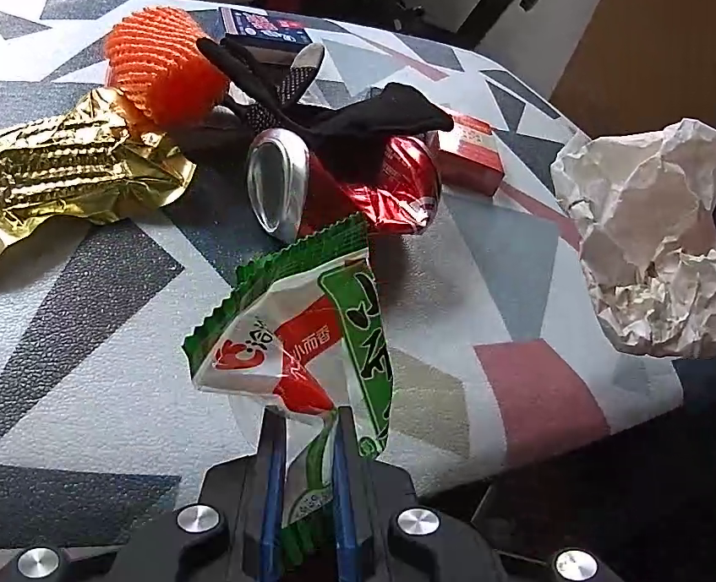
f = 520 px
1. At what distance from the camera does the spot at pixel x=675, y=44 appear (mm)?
650 mm
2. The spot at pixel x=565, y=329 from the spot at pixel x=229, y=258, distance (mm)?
207 mm
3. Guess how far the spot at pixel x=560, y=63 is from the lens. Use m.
1.202 m
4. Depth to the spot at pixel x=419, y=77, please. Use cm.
54.9 cm
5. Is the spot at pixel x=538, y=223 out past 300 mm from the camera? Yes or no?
Yes
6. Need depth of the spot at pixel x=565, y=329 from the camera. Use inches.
12.2 in
